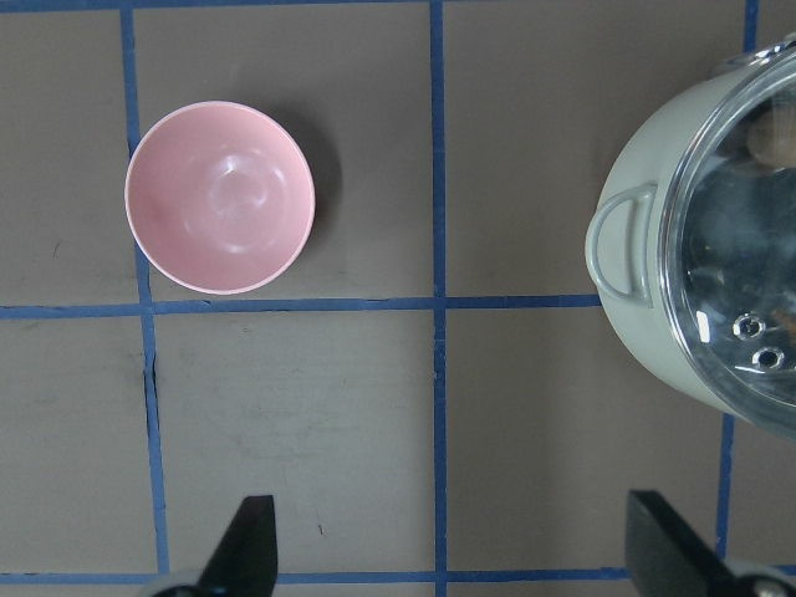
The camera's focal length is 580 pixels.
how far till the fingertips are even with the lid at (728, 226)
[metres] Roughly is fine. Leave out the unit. 0.27
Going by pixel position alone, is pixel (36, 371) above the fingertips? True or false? true
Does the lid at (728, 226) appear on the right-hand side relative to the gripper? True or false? true
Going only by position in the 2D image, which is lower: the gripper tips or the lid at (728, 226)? the gripper tips
